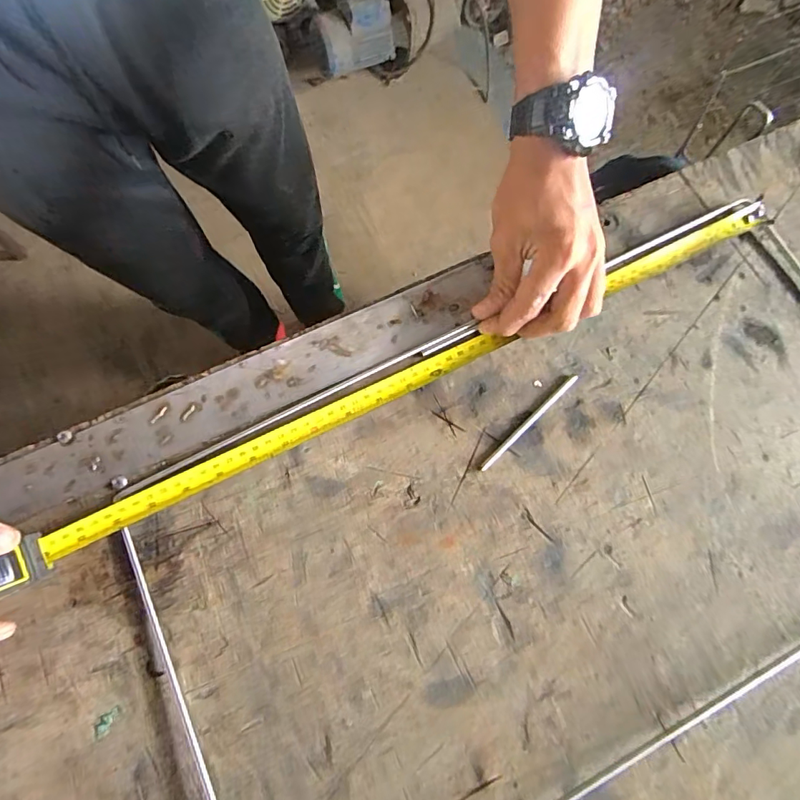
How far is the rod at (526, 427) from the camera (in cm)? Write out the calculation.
Endpoints: (480, 471), (576, 375)
Actual size ≈ 10.2 cm
Size in the image = sqrt((576 - 480)^2 + (471 - 375)^2) = 136 px
Focal length ≈ 470 px
Distance = focal length * actual size / size in the image = 470 * 10.2 / 136 = 35.2 cm
